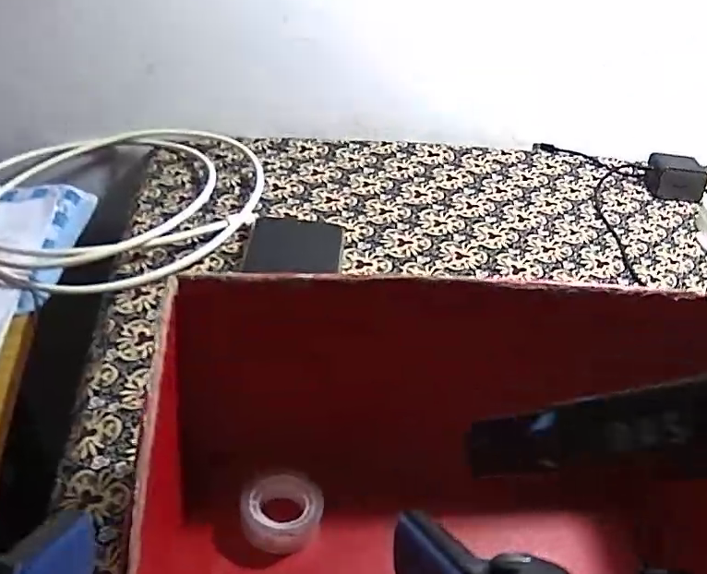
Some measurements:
Please report the distance between the lens and the spot at <24, 41>.
Answer:
Approx. 58.6cm.
how far away is the spot at <19, 384> from the camera in this shot
Answer:
Approx. 46.5cm.
Checking: how far is the spot at <128, 38> from my camera right now?
Answer:
Approx. 60.6cm.
Estimate how far the spot at <24, 41> lies from the spot at <428, 404> in the physical scene.
Answer:
Approx. 52.1cm.
The spot at <404, 269> is how far from the camera?
Answer:
Approx. 52.9cm.
